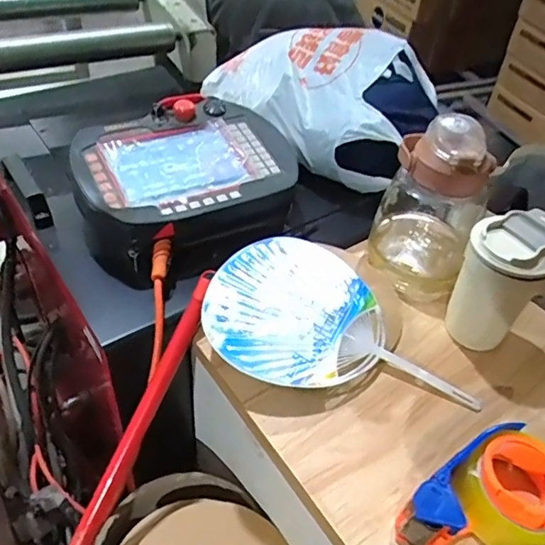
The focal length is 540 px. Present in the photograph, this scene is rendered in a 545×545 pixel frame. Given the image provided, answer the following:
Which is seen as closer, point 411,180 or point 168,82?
point 411,180

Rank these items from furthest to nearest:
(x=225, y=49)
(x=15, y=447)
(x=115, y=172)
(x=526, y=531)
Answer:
(x=225, y=49), (x=15, y=447), (x=115, y=172), (x=526, y=531)

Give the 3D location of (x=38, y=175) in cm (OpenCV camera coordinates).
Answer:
(-34.9, -14.5, 81.0)

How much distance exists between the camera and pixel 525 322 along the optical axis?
66.8cm

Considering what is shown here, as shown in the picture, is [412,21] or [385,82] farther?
[412,21]

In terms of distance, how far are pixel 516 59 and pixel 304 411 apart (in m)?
1.709

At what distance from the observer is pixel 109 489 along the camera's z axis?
59.5 cm

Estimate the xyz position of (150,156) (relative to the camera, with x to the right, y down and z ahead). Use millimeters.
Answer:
(-160, -152, 712)

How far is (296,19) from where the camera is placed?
99.8 centimetres

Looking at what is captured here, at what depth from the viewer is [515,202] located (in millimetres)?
838

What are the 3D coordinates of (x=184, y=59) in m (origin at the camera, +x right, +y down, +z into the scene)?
(-0.152, -0.371, 0.944)

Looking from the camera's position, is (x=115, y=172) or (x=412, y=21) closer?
(x=115, y=172)

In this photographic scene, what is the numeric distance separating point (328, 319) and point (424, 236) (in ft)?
0.681

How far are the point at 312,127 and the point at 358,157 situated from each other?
3.18 inches

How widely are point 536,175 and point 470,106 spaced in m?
1.305

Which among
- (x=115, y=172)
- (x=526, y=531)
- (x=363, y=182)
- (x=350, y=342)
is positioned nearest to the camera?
(x=526, y=531)

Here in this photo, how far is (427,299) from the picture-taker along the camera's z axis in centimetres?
70.8

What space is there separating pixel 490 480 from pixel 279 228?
1.322 ft

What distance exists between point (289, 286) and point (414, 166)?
198 millimetres

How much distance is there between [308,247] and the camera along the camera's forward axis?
0.702 m

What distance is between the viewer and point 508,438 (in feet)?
1.644

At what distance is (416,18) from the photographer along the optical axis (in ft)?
6.435

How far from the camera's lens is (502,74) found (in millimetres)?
1903
